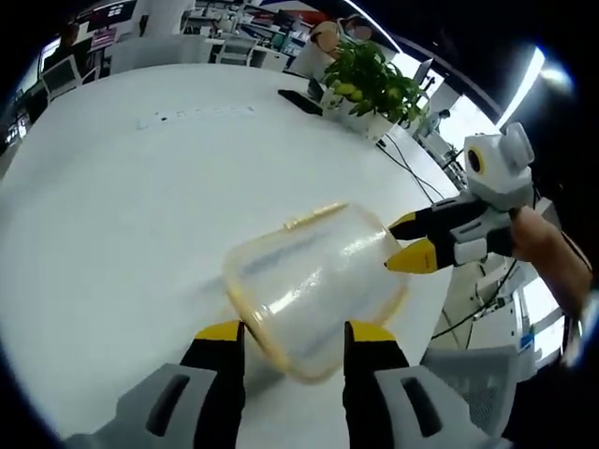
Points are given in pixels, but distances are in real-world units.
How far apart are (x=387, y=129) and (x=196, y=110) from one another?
55.6 centimetres

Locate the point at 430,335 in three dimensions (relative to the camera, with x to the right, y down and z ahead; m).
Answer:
(0.231, 0.180, 0.249)

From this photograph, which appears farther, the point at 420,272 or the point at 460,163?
the point at 460,163

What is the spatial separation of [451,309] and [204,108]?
2.729 m

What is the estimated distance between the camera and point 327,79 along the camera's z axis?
1.860ft

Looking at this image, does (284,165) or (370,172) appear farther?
(370,172)

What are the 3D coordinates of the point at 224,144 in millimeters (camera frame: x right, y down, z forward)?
(-119, -142, 287)

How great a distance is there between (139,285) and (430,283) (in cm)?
45.7

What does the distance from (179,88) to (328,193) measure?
489 millimetres

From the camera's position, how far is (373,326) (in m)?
0.096

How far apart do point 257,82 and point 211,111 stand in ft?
1.228

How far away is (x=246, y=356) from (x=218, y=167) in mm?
236

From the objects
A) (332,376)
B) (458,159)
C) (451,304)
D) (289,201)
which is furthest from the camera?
(458,159)

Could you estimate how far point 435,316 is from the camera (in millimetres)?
279

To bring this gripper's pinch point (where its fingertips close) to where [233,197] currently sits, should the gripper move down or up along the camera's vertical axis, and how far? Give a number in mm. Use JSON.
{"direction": "up", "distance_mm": 92}

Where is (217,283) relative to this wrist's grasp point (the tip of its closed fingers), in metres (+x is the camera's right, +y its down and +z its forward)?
(-0.073, -0.001, 0.049)

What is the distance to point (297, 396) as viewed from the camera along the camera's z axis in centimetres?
13.9

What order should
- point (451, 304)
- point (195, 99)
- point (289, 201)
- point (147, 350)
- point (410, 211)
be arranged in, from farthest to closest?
point (451, 304)
point (410, 211)
point (195, 99)
point (289, 201)
point (147, 350)

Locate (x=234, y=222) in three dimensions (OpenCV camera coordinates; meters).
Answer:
(-0.071, -0.010, 0.219)

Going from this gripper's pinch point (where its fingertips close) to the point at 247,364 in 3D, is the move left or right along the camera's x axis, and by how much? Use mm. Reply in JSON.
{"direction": "left", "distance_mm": 41}

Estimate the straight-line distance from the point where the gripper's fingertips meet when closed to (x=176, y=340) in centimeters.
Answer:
10.9

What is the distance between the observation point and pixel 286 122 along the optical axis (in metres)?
0.426

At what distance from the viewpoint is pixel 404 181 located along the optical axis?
545 mm

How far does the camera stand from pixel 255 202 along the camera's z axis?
24.8 centimetres

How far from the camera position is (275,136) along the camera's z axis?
0.364 meters

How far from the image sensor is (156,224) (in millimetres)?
174

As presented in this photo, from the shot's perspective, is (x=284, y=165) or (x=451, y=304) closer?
(x=284, y=165)
